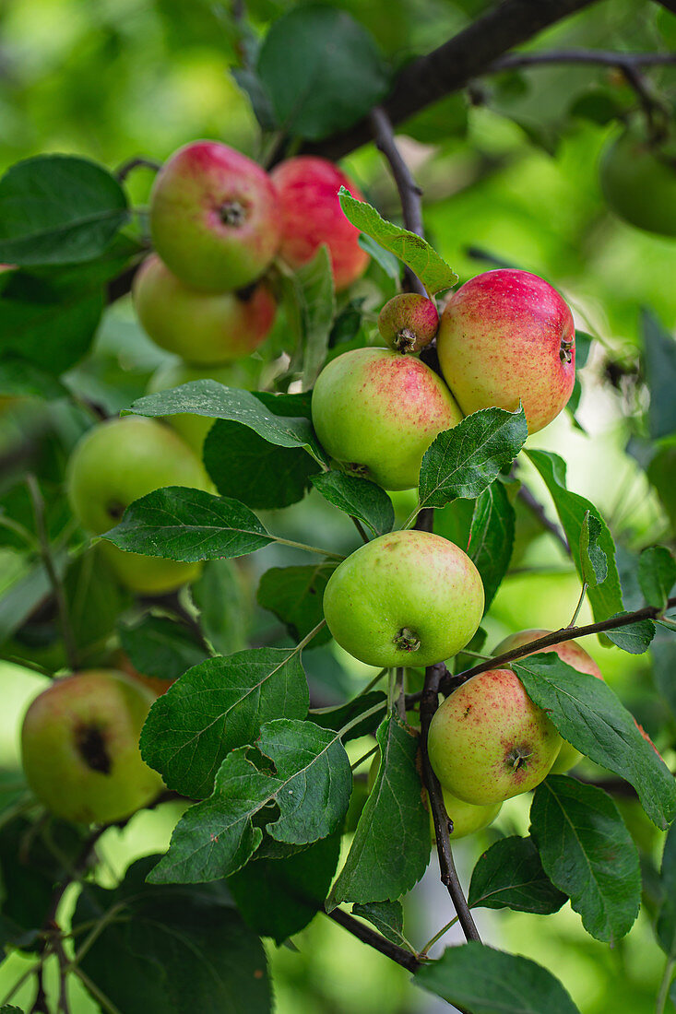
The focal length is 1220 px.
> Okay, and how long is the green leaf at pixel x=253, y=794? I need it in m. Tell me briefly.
It comes to about 0.081 meters.
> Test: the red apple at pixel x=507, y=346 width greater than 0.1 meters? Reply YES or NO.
NO
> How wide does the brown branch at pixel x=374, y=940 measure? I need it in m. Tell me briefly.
That'd be about 0.006 meters.
